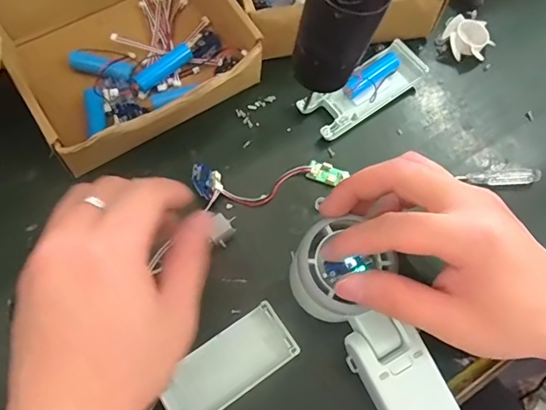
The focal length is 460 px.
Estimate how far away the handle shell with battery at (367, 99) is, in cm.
36.6
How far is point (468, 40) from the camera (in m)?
0.38
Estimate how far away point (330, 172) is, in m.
0.34
